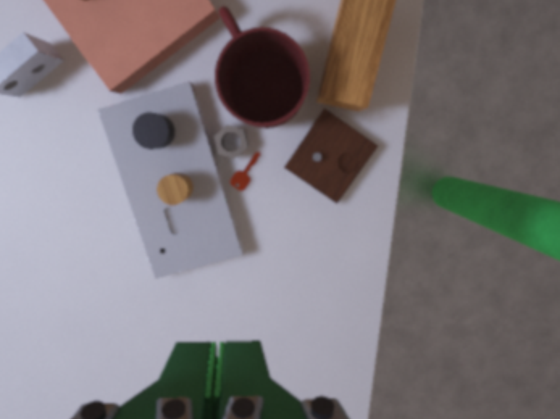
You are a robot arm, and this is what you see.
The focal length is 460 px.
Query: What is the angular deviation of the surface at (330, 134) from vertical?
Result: 90 degrees.
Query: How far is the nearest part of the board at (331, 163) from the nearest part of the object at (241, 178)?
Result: 28 mm.
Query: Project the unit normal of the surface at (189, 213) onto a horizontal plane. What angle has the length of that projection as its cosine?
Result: 90 degrees.
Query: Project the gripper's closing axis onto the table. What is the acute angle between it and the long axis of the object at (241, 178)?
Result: 55 degrees.
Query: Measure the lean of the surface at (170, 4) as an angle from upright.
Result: 90 degrees.
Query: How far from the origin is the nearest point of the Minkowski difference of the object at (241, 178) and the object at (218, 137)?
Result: 9 mm.
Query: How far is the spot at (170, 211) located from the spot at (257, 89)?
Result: 162 mm.
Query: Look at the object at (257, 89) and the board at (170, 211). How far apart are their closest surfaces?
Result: 32 mm.
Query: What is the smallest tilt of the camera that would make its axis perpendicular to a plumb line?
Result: 81 degrees.
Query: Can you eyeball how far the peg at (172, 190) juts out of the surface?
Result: 28 mm.
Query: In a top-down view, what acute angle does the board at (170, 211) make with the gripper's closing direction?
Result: 74 degrees.
